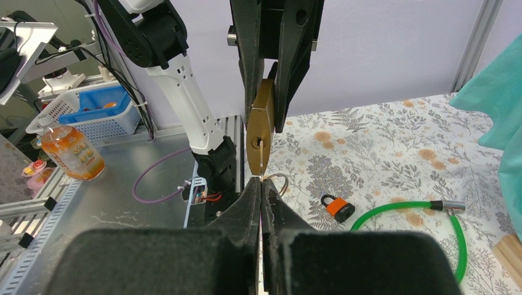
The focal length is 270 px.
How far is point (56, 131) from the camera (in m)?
0.673
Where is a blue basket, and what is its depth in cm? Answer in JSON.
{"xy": [101, 110], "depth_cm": 81.8}
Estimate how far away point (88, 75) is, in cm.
131.5
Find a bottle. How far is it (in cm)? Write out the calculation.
Location: (71, 150)
Endpoints: (53, 161), (81, 133)
Span in pixels = sqrt((81 - 53)^2 + (161 - 133)^2) = 40 px
Actual span ≈ 10.2 cm
Depth = focal length * actual span / span in pixels = 270 * 10.2 / 40 = 68.8 cm
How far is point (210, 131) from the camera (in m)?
0.534
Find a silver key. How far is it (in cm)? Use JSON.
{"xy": [261, 155], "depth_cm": 18.5}
